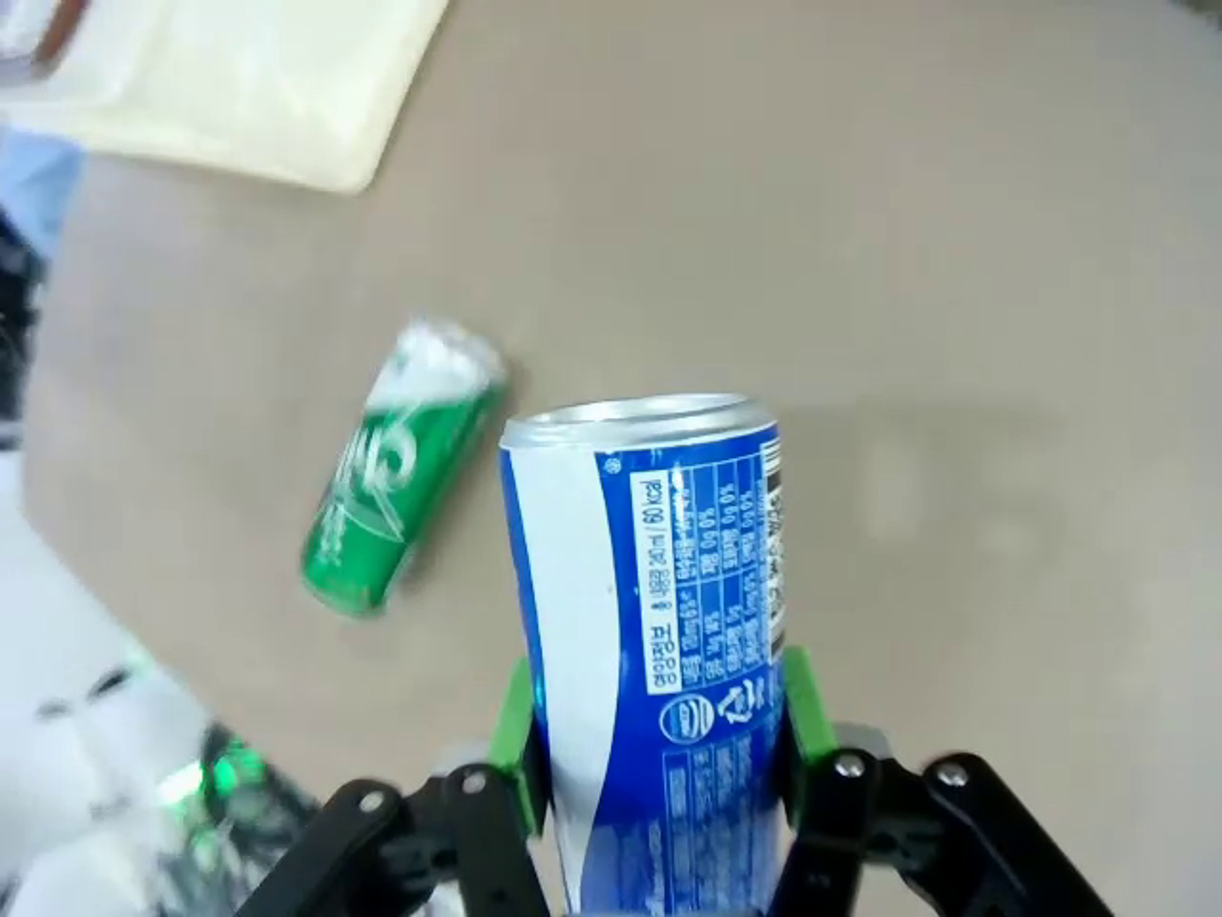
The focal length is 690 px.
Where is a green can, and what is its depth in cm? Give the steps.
Location: (440, 386)
Edges: (350, 442), (442, 493)
Size in the image = sqrt((442 - 350)^2 + (493 - 442)^2) = 105 px
Actual size: about 4.6 cm
Depth = focal length * actual size / size in the image = 690 * 4.6 / 105 = 30.2 cm
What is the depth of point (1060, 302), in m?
0.230
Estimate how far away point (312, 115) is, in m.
0.296
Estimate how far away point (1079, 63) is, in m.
0.217
